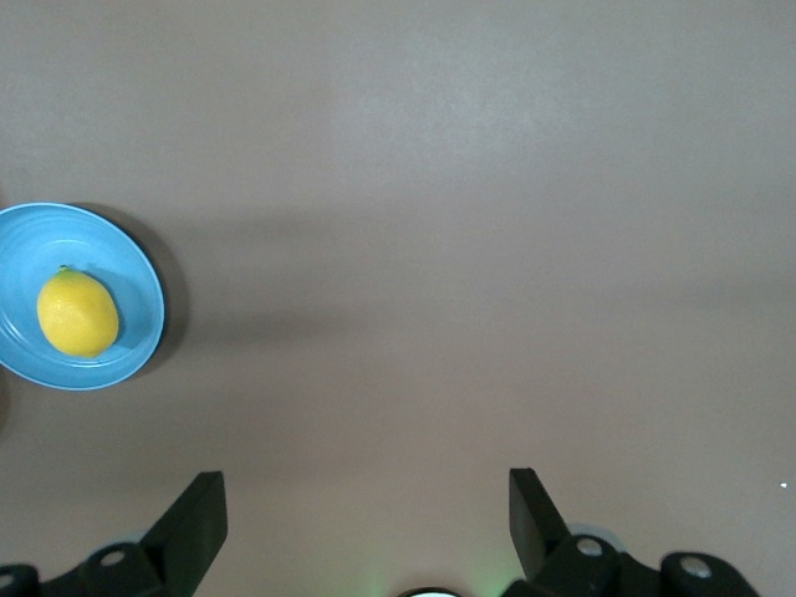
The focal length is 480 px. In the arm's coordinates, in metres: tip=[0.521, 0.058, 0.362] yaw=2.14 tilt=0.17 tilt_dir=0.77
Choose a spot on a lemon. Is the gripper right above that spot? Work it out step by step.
Lemon: pixel (78, 316)
Going straight down, the gripper lands at: (375, 261)
Gap right in the picture ≈ -0.284 m
Gap up in the picture ≈ -0.036 m
Picture right, in the arm's axes = (cos(yaw), sin(yaw)) = (cos(2.14), sin(2.14)) = (-0.539, 0.842)
Picture up, in the arm's axes = (-sin(yaw), cos(yaw)) = (-0.842, -0.539)
Move = gap right × picture right + gap up × picture up = -0.284 × (-0.539, 0.842) + (-0.036) × (-0.842, -0.539) = (0.183, -0.220) m
New position = tip + move = (0.521, 0.058) + (0.183, -0.220) = (0.704, -0.162) m
Distance to move = √(0.183² + (-0.220)²) = 0.286 m
Lined up (within 0.02 m)? 0.286 ≥ 0.02, so no
